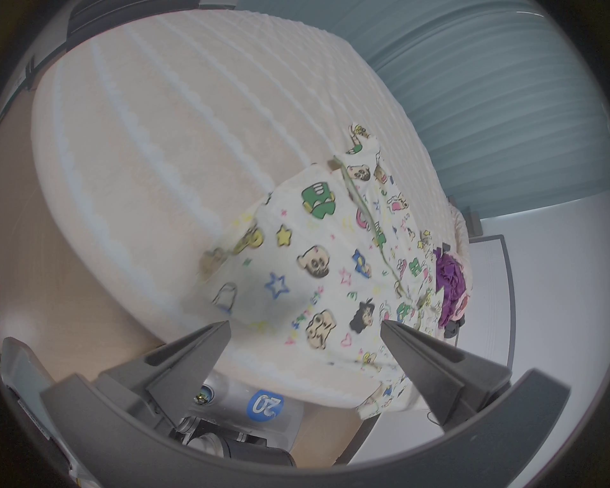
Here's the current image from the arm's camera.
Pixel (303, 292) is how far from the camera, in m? Pixel (303, 292) sits 0.171 metres from the camera.
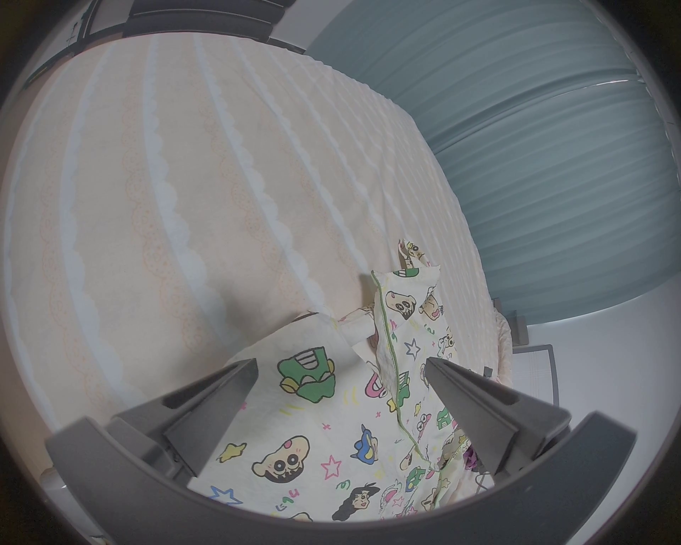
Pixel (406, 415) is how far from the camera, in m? Pixel (406, 415) sits 0.193 metres from the camera.
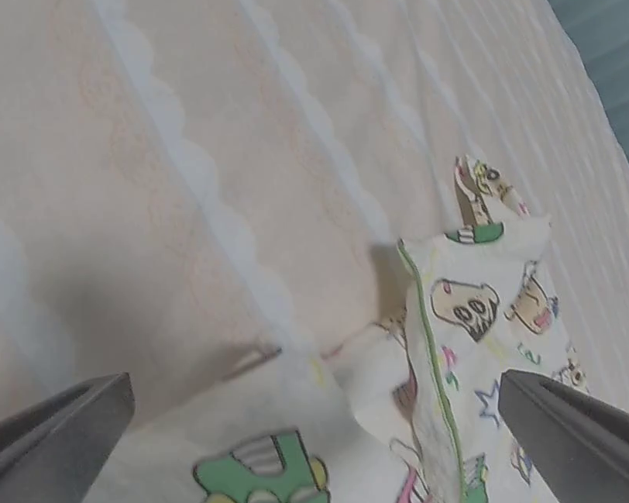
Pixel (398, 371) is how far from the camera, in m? Pixel (398, 371) sits 0.182 metres from the camera.
